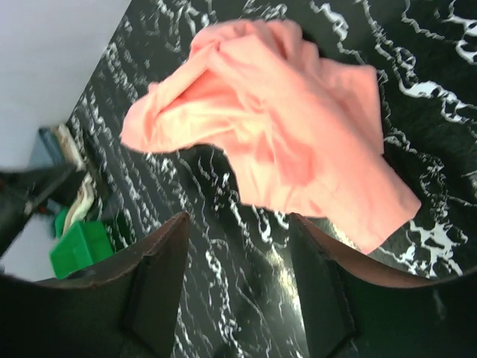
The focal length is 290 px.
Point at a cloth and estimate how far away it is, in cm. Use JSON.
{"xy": [292, 115], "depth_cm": 31.7}
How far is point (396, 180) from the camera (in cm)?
29.9
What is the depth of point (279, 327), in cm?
43.2
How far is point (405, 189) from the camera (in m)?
0.299
